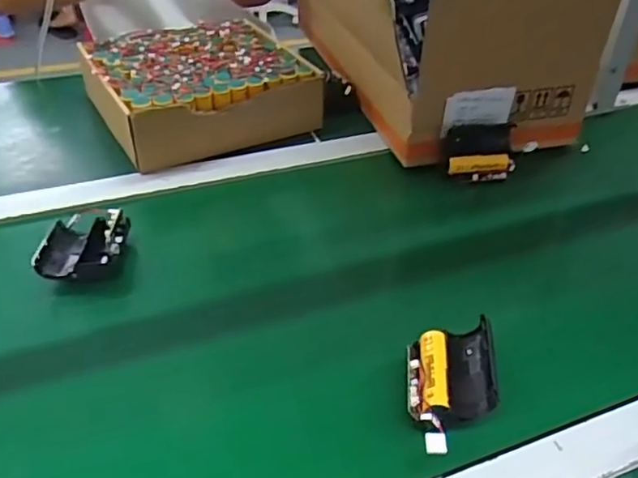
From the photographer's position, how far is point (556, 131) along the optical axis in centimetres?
74.9

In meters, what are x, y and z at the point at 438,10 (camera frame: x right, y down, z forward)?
(0.119, -0.228, 0.601)

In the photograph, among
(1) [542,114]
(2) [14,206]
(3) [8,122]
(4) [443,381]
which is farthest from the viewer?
(3) [8,122]

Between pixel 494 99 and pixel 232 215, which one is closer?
pixel 494 99

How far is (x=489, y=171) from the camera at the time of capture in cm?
69.3

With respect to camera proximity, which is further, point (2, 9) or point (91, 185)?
point (2, 9)

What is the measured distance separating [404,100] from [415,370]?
33.8 cm

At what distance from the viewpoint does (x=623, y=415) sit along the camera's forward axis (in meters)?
0.445

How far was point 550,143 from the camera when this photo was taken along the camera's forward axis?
2.486 feet

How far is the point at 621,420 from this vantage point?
44.0 cm

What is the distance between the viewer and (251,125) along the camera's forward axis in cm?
72.2

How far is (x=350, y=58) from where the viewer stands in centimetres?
82.7

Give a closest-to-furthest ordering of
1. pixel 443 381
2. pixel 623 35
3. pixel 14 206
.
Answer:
1. pixel 443 381
2. pixel 14 206
3. pixel 623 35

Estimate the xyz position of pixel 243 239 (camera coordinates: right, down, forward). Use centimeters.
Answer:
(-10.5, 0.1, 86.1)

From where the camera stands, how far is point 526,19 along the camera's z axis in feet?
2.127

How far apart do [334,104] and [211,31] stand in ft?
0.640

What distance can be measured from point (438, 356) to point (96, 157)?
67.9 centimetres

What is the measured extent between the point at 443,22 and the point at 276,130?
0.237 metres

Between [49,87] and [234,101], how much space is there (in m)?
0.351

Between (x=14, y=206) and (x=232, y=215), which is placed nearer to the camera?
(x=14, y=206)

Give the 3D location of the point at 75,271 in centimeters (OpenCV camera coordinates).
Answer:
(-21.4, 2.9, 54.8)

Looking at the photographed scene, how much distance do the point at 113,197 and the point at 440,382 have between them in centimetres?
41.5

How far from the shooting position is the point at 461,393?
16.88 inches
